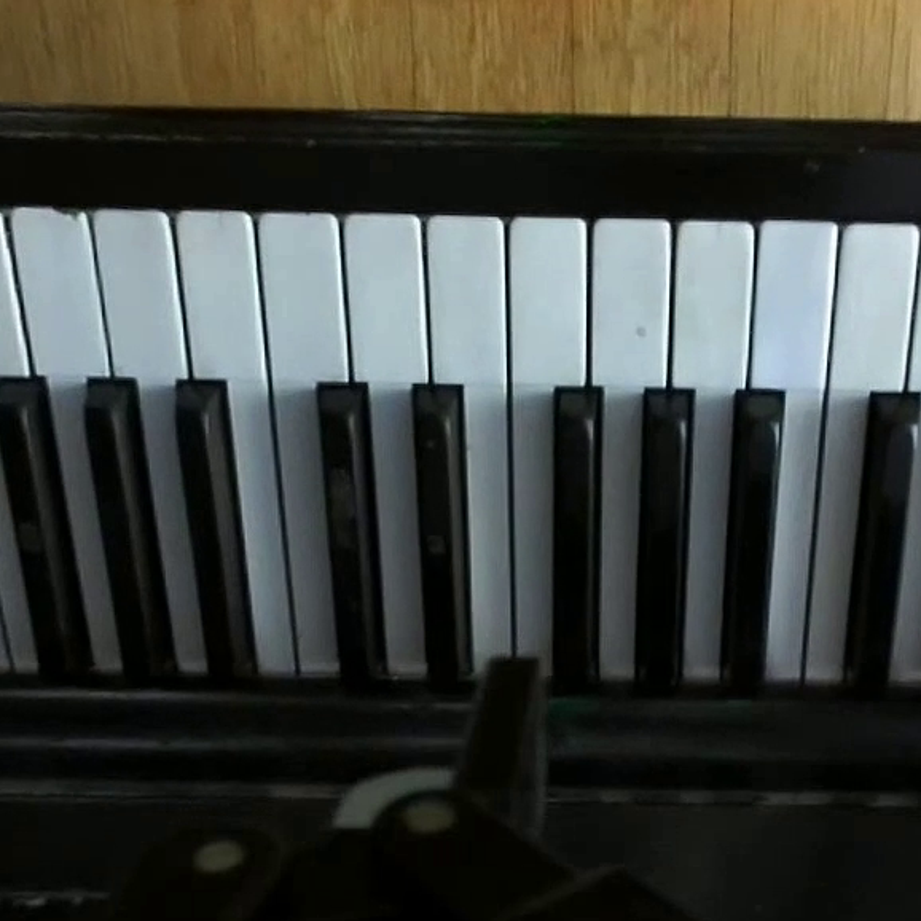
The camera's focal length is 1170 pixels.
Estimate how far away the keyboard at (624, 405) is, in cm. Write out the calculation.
Actual size ≈ 17.6 cm
Opposite edges: (618, 691), (630, 122)
Apparent size = √((630 - 618)² + (691 - 122)²) = 569 px
Distance from the camera = focal length · actual size / apparent size = 1170 · 17.6 / 569 = 36.2 cm
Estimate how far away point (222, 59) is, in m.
1.012
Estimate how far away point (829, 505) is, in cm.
36.1
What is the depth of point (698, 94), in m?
1.003
